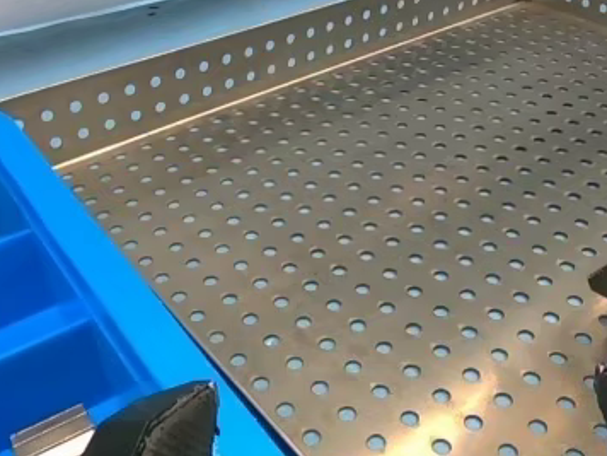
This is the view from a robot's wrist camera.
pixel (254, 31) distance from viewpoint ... 43 cm
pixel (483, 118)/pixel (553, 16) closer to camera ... pixel (483, 118)
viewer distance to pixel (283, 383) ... 24 cm
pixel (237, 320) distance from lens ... 27 cm
